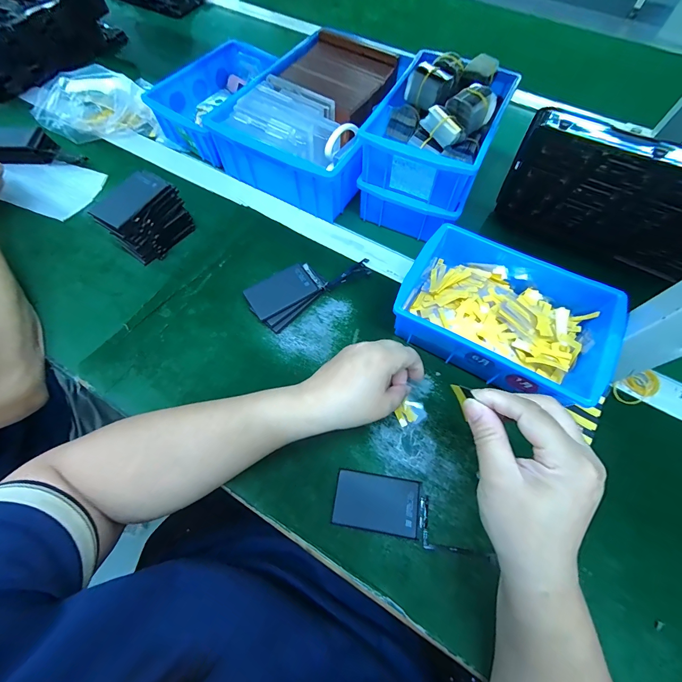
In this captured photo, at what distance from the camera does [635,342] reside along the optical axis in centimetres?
29.1

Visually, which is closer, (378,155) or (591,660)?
(591,660)

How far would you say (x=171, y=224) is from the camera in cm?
40.6

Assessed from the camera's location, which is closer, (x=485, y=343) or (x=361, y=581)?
(x=361, y=581)

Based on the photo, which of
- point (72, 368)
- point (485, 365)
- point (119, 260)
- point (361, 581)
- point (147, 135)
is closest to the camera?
point (361, 581)

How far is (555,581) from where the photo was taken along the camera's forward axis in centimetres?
18.0

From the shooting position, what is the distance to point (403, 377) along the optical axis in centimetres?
33.3

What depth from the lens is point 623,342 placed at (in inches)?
11.74

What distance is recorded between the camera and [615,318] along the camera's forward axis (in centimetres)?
30.8

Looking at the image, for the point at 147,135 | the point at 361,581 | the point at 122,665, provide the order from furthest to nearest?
1. the point at 147,135
2. the point at 361,581
3. the point at 122,665

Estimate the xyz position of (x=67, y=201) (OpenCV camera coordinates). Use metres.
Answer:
(-0.395, -0.202, 0.467)

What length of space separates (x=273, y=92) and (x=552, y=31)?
612mm

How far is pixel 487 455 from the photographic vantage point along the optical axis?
0.205 meters

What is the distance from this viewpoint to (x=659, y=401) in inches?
13.43

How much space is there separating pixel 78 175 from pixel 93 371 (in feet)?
1.107

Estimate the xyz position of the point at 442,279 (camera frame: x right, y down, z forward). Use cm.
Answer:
(11.7, -7.1, 37.2)

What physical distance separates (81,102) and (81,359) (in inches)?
18.56

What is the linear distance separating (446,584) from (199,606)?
7.75 inches

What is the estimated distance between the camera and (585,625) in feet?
0.600

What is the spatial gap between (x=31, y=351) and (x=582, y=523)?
0.502 m

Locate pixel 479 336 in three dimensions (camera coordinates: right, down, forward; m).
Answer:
(0.148, -0.005, 0.343)

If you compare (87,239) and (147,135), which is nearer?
(87,239)

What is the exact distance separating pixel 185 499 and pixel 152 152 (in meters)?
0.535
